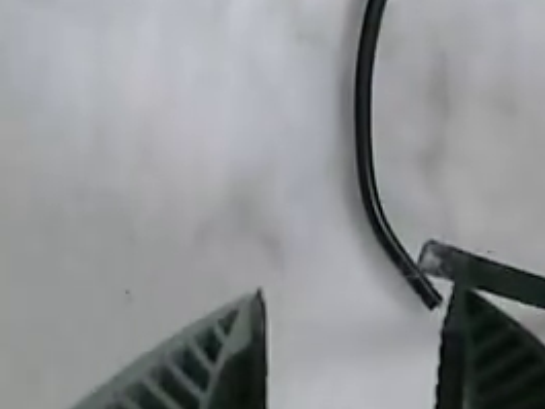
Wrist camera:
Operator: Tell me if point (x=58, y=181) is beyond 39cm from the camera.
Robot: no
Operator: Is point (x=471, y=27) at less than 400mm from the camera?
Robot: yes
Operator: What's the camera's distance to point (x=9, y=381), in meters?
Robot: approximately 0.191m
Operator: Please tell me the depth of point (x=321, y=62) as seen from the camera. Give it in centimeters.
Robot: approximately 18.4cm
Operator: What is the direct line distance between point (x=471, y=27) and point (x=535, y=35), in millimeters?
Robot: approximately 12mm
